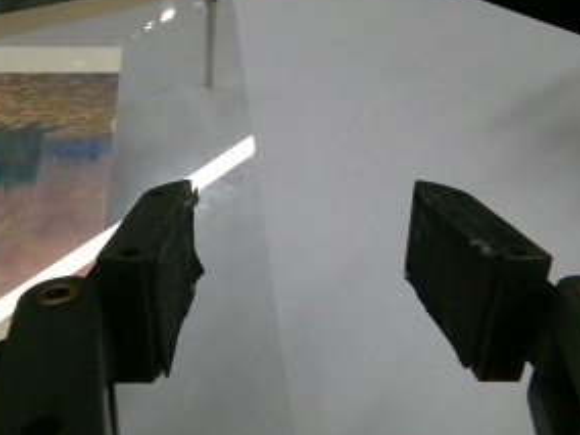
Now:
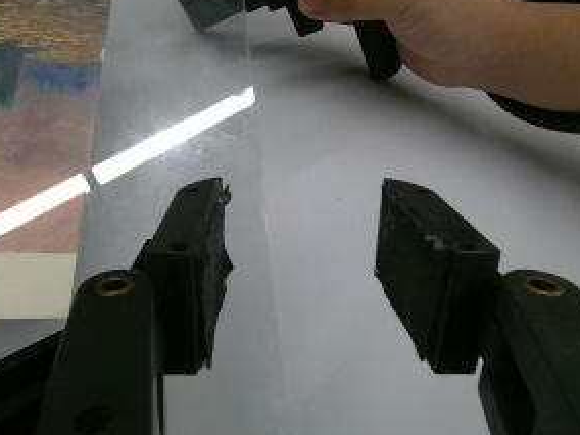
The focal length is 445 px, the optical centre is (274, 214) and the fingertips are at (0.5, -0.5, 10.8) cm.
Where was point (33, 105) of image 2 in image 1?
[54, 179]
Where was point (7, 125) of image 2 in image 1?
[31, 201]
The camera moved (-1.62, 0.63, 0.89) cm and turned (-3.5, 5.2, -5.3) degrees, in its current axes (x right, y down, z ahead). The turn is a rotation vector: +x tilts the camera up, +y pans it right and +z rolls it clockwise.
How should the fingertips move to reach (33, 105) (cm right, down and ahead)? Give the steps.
Match in image 1: (54, 179)
Lens distortion: small
Corrected for the turn = (54, 179) rotated by (3.5, -5.2, 5.3) degrees = (5, 126)
Shift in x = 5 - 33 = -28 px
Pixels from centre = 5 - 274 = -269 px
Depth = (focal length * move right - pixels from centre * move ahead) / shift = (445 * (-1.62) - (-269) * 0.89) / (-28) = (-720.9 - (-239.41)) / (-28) = -481.49 / (-28) = 17.2 cm
Right of the camera = (x - centre x) * depth / focal length = (33 - 274) * 17.2 / 445 = -9.3 cm
Down from the camera = (y - centre y) * depth / focal length = (105 - 214) * 17.2 / 445 = -4.2 cm
From the fingertips = (right, down, depth) - fingertips = (-9.3, -4.2, 17.2) - (0.5, -0.5, 10.8) = (-9.8, -3.7, 6.4) cm
If I closed now, would that point be between the fingertips? no
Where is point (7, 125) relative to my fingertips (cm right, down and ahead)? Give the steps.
Match in image 1: (31, 201)
Lens distortion: small
Corrected for the turn = (31, 201) rotated by (3.5, -5.2, 5.3) degrees = (-22, 146)
Shift in x = -22 - 7 = -29 px
Pixels from centre = -22 - 274 = -296 px
Depth = (focal length * move right - pixels from centre * move ahead) / shift = (445 * (-1.62) - (-296) * 0.89) / (-29) = (-720.9 - (-263.44)) / (-29) = -457.46 / (-29) = 15.8 cm
Right of the camera = (x - centre x) * depth / focal length = (7 - 274) * 15.8 / 445 = -9.5 cm
Down from the camera = (y - centre y) * depth / focal length = (125 - 214) * 15.8 / 445 = -3.2 cm
From the fingertips = (right, down, depth) - fingertips = (-9.5, -3.2, 15.8) - (0.5, -0.5, 10.8) = (-10.0, -2.7, 5.0) cm
If I closed now, would that point be between the fingertips? no
